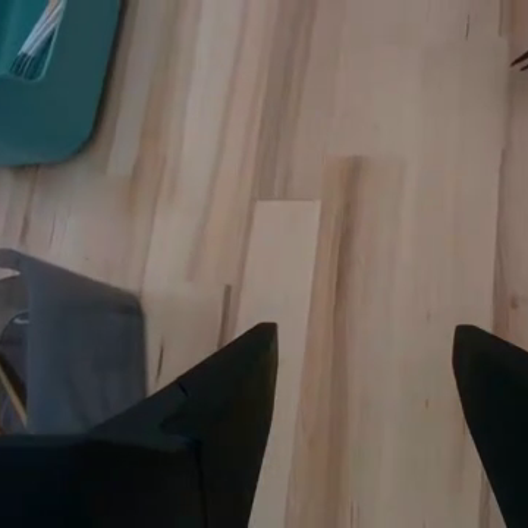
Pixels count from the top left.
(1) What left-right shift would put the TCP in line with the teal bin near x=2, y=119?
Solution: Should be 20.0 centimetres left.
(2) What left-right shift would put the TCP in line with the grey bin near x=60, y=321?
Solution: Should be 14.1 centimetres left.
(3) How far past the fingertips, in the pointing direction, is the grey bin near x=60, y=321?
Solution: 10.9 centimetres more.
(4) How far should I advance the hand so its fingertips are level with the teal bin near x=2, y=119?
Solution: Looks like 18.8 centimetres.
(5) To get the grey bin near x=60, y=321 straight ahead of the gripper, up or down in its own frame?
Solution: You'd move down.
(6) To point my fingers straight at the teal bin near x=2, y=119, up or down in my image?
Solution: Up, toward the teal bin near x=2, y=119.
